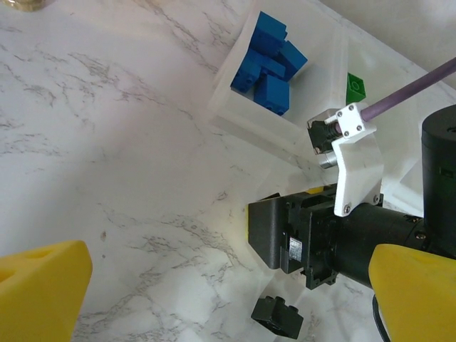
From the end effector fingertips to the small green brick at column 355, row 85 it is 377 millimetres.
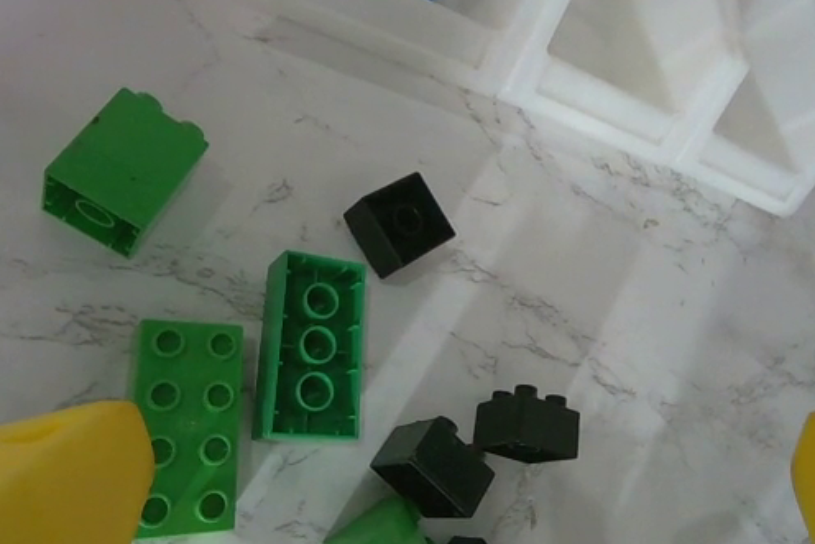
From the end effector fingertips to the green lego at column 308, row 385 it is 140 millimetres.
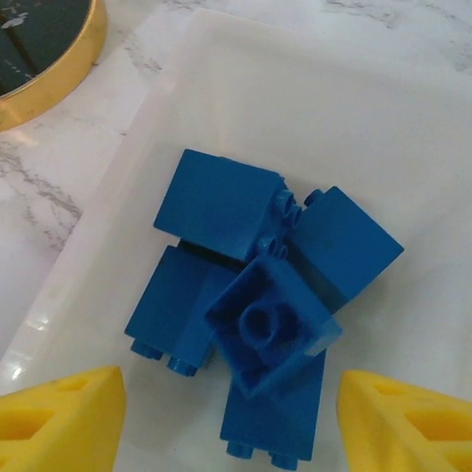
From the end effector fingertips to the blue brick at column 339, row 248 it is 79 millimetres.
